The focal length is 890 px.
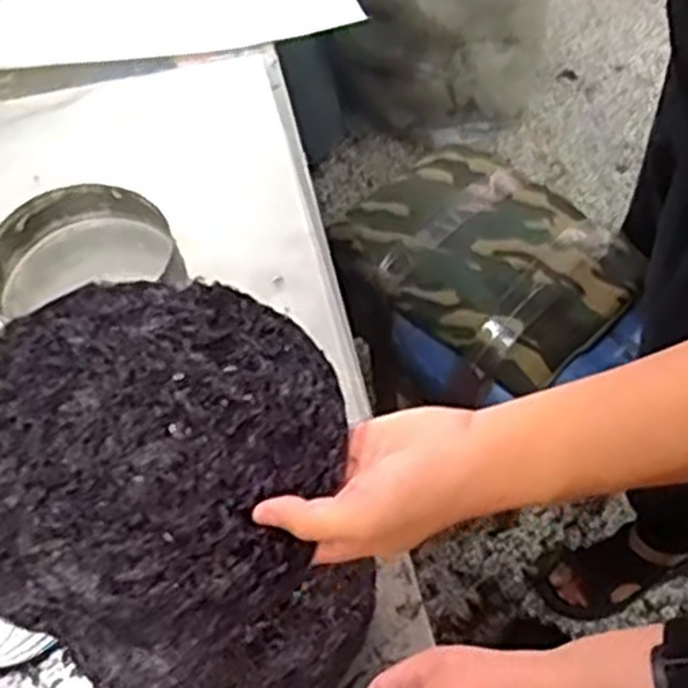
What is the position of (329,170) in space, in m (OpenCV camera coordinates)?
(-0.028, -0.361, 1.860)

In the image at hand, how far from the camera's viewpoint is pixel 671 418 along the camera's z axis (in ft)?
1.347

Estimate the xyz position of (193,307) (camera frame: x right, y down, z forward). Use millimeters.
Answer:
(-85, -21, 523)

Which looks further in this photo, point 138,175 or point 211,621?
point 138,175

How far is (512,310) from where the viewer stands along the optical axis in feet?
3.364

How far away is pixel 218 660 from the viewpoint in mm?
613

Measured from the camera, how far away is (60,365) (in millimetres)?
496

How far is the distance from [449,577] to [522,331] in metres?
0.533

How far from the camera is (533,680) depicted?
0.469 m

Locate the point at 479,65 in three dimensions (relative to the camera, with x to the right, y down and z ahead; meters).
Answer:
(0.277, -0.569, 1.781)

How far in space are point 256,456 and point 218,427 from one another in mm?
25

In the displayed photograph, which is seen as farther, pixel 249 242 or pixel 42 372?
pixel 249 242

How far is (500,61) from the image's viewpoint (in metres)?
1.776

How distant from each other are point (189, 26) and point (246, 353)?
74.2 cm

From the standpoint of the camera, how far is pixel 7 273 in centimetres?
91.8

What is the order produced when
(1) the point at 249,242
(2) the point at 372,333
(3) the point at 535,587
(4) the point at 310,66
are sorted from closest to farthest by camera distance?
(1) the point at 249,242
(2) the point at 372,333
(3) the point at 535,587
(4) the point at 310,66

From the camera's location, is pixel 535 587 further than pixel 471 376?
Yes

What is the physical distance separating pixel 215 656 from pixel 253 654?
25mm

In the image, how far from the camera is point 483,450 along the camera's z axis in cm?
43.4

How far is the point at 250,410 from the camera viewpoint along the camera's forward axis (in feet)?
1.604

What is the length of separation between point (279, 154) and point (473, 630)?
803 millimetres

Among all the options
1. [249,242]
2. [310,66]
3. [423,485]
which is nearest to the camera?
[423,485]

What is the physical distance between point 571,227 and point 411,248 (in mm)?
202
